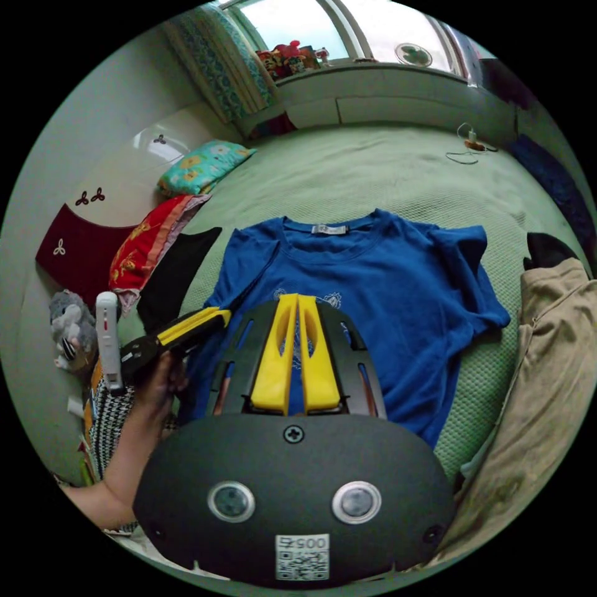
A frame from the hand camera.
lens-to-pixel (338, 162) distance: 489 millimetres
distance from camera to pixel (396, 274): 244 millimetres
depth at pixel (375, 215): 300 millimetres
